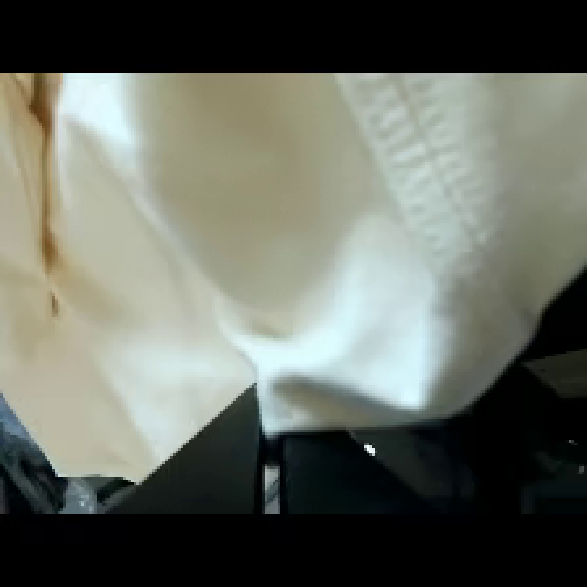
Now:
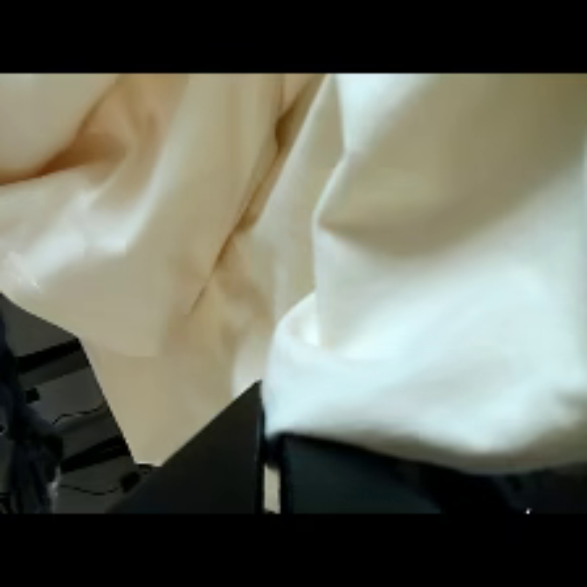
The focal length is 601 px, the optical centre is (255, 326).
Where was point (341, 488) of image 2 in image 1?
on the gripper
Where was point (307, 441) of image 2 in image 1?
on the gripper
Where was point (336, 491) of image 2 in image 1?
on the gripper
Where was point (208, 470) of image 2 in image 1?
on the gripper
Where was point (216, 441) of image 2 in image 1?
on the gripper
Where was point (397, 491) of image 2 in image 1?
on the gripper
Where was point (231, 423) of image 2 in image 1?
on the gripper
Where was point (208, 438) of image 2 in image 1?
on the gripper
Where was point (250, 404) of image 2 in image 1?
on the gripper
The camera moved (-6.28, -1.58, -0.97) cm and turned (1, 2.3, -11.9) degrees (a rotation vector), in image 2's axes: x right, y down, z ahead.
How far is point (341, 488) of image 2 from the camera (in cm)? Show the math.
Match in image 1: it moves with the camera, so can't triangulate
Depth ≈ 10.4 cm
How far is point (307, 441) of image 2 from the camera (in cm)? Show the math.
Match in image 1: it moves with the camera, so can't triangulate
Depth ≈ 12.4 cm
